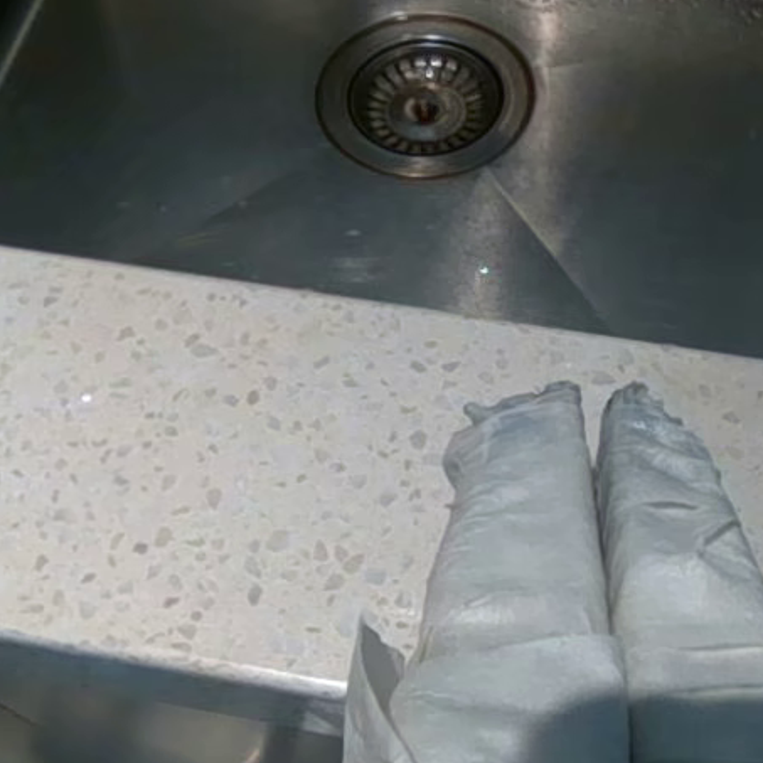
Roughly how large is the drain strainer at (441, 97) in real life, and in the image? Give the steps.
True size ≈ 11.7 cm
Edge pixels: (317, 97), (529, 97)
Size in the image = 529 − 317 = 212 px
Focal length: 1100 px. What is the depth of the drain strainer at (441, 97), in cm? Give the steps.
Distance from the camera = focal length × true size ÷ size in the image = 1100 × 11.7 ÷ 212 = 60.7 cm
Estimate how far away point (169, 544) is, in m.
0.247
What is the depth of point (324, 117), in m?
0.596
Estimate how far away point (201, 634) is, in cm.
23.9
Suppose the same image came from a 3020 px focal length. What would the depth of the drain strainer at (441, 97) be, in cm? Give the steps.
Distance from the camera = focal length × true size ÷ size in the image = 3020 × 11.7 ÷ 212 = 166.7 cm
